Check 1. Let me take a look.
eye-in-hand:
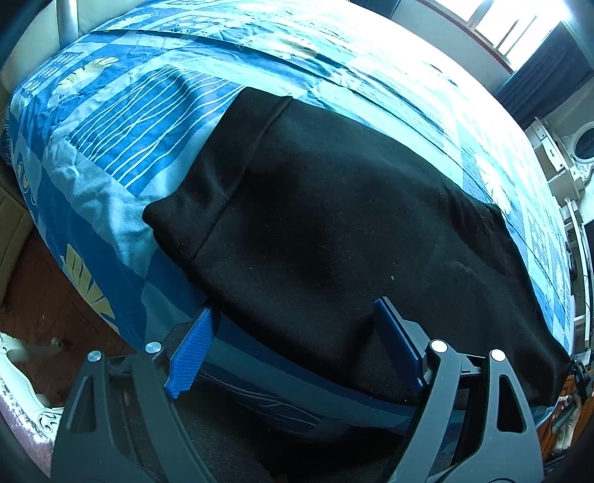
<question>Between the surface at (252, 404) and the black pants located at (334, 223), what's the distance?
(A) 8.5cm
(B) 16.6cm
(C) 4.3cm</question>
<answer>B</answer>
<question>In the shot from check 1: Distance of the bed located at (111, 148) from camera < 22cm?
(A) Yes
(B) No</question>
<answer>A</answer>
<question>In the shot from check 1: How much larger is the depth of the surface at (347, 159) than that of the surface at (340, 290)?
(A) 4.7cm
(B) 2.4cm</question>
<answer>B</answer>
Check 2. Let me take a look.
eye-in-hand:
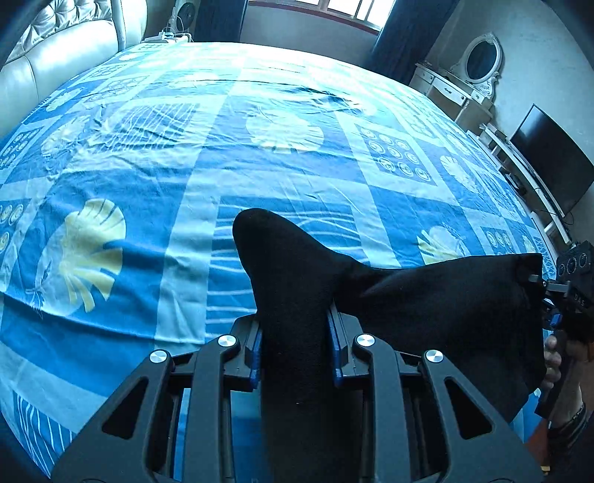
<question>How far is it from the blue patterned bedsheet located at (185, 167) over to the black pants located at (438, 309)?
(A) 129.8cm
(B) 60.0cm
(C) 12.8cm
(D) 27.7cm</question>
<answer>D</answer>
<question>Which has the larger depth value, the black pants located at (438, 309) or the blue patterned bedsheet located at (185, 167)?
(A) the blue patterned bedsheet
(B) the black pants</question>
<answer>A</answer>
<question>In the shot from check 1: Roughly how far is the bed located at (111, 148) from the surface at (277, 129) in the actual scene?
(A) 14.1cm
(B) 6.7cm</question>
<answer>A</answer>
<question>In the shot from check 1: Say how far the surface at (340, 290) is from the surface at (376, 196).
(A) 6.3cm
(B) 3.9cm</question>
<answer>A</answer>
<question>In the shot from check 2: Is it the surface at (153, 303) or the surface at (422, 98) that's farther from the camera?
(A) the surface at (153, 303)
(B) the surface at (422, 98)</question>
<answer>B</answer>
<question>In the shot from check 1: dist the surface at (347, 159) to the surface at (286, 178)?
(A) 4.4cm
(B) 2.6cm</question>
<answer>A</answer>
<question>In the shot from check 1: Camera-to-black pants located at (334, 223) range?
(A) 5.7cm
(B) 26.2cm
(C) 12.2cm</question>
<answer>C</answer>
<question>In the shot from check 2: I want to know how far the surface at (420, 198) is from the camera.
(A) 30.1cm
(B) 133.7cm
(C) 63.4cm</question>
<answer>A</answer>
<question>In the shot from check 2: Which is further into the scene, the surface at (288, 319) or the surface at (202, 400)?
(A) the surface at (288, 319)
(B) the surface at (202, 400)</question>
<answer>A</answer>
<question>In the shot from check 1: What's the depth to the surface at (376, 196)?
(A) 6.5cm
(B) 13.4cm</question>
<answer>B</answer>
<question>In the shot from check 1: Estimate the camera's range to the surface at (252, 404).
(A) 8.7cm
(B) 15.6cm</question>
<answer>B</answer>
